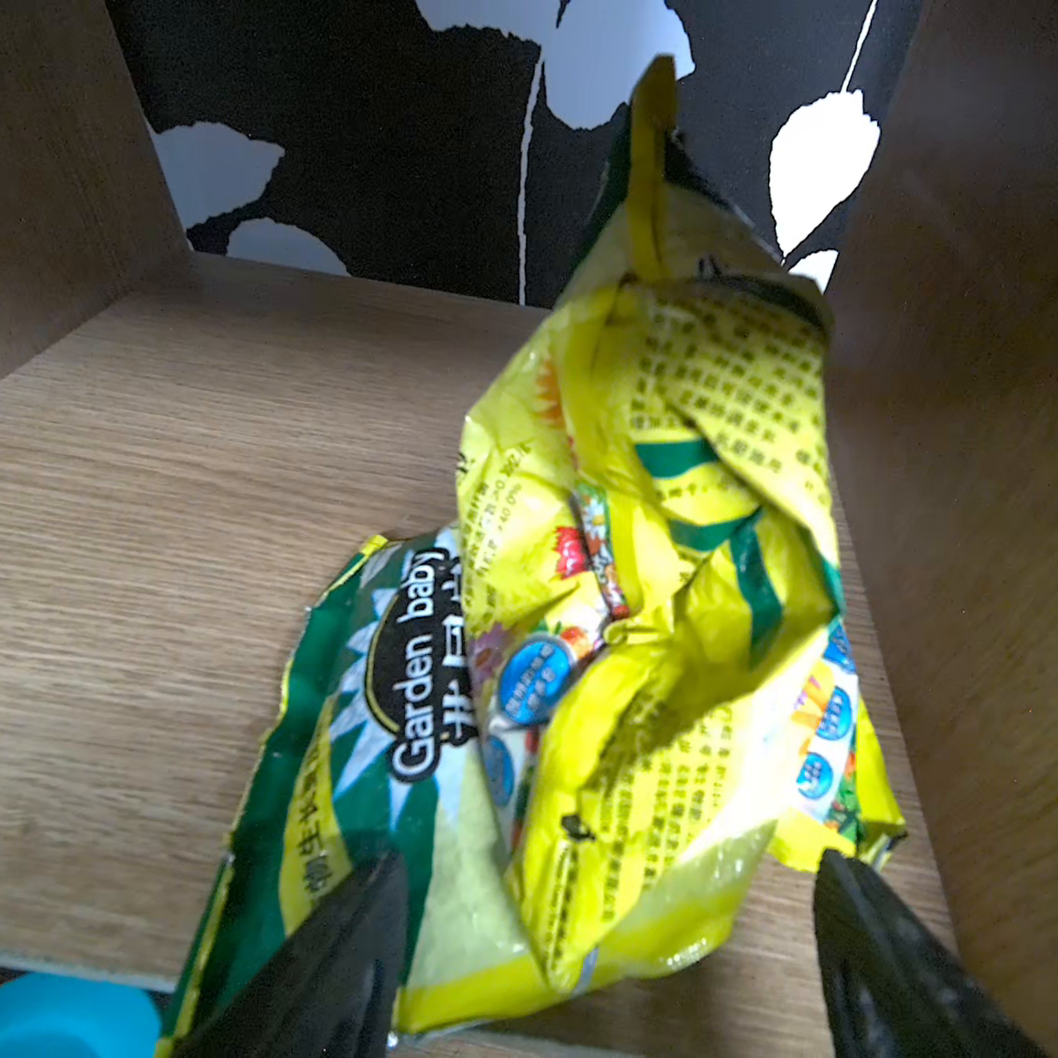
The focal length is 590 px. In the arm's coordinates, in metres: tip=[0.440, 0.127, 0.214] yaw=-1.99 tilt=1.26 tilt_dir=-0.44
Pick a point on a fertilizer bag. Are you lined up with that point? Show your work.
Fertilizer bag: at (636, 596)
Going straight down, the gripper lands at: (606, 882)
Error right in the picture ≈ 0.001 m
Error up in the picture ≈ 0.024 m
Picture right, in the arm's axes = (cos(yaw), sin(yaw)) = (cos(-1.99), sin(-1.99)) = (-0.407, -0.913)
Picture up, in the arm's axes = (-sin(yaw), cos(yaw)) = (0.913, -0.407)
Move = error right × picture right + error up × picture up = 0.001 × (-0.407, -0.913) + 0.024 × (0.913, -0.407) = (0.022, -0.011) m
Target = tip + move = (0.440, 0.127) + (0.022, -0.011) = (0.462, 0.116) m
Distance to move = √(0.022² + (-0.011)²) = 0.025 m
Lined up (within 0.02 m)? 0.025 ≥ 0.02, so no
